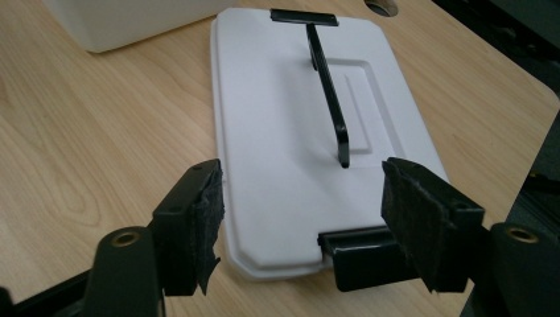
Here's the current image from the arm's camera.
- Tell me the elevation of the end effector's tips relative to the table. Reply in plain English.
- The tips are 106mm up.
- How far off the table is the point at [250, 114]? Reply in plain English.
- Its height is 27mm.
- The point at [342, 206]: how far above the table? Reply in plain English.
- It's 29mm up.
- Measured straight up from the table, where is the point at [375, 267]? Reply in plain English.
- It's 38mm up.
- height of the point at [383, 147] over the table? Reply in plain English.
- Its height is 22mm.
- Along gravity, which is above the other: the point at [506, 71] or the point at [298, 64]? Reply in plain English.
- The point at [298, 64] is higher.
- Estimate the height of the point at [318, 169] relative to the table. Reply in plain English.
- It's 28mm up.
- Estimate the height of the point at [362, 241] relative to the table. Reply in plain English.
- Its height is 39mm.
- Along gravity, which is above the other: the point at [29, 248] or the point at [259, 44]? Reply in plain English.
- The point at [259, 44] is higher.
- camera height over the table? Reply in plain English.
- It's 204mm up.
